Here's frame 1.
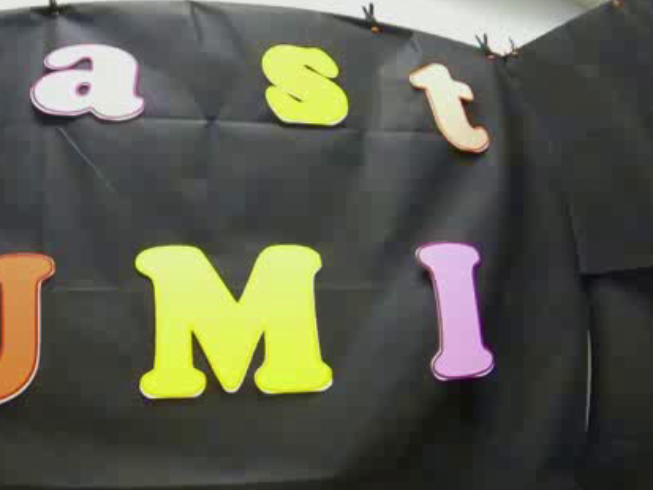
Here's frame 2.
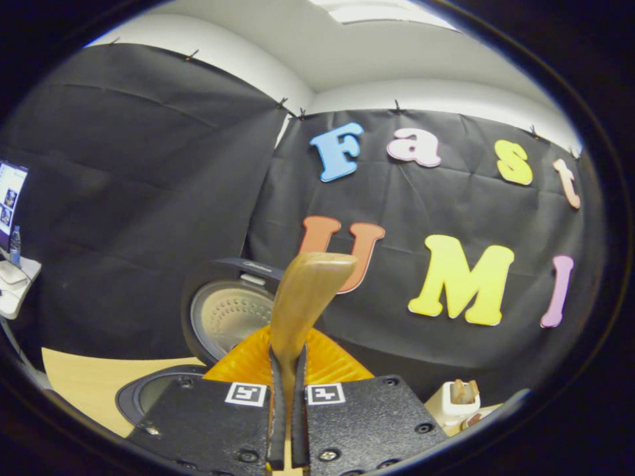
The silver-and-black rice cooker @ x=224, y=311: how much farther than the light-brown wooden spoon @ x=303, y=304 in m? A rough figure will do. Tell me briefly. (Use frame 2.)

Close to 0.15 m.

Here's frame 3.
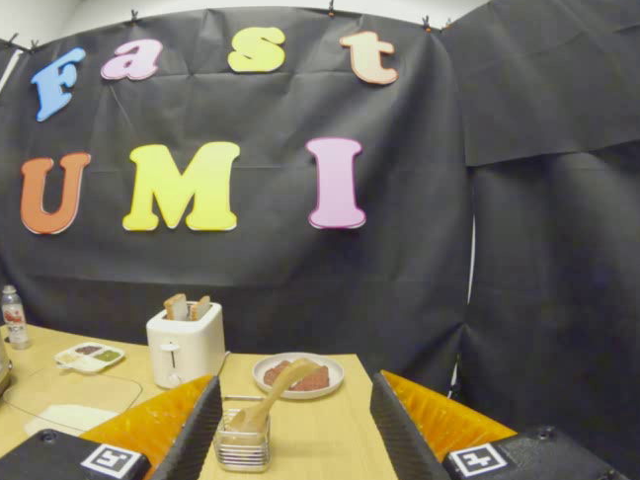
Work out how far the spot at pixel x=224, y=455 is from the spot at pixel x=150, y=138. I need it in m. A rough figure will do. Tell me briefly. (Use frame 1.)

It's about 0.69 m.

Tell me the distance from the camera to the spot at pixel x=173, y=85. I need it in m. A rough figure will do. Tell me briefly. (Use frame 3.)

It's 0.86 m away.

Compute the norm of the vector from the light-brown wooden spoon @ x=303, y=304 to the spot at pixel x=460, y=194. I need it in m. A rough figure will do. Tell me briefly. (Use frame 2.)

About 0.81 m apart.

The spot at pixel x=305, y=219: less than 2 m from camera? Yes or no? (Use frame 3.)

Yes.

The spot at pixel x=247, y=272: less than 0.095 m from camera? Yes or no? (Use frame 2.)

No.

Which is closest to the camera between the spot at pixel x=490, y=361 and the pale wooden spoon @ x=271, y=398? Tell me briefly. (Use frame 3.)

The pale wooden spoon @ x=271, y=398, I think.

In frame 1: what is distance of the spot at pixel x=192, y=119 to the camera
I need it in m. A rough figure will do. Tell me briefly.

Roughly 0.99 m.

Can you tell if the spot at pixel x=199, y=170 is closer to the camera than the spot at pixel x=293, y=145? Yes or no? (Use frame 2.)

Yes.

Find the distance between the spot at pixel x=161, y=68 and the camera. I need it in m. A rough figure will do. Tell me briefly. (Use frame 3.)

Looks like 0.85 m.

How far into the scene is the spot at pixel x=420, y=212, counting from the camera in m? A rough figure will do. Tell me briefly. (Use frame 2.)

Roughly 0.70 m from the viewpoint.

